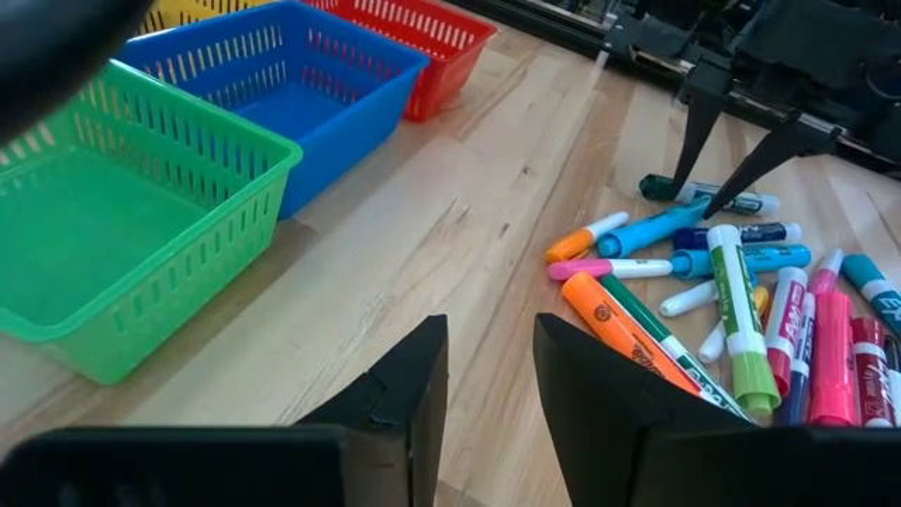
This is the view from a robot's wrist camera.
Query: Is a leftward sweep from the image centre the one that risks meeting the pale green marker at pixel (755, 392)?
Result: No.
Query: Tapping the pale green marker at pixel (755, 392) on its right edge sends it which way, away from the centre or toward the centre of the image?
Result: Toward the centre.
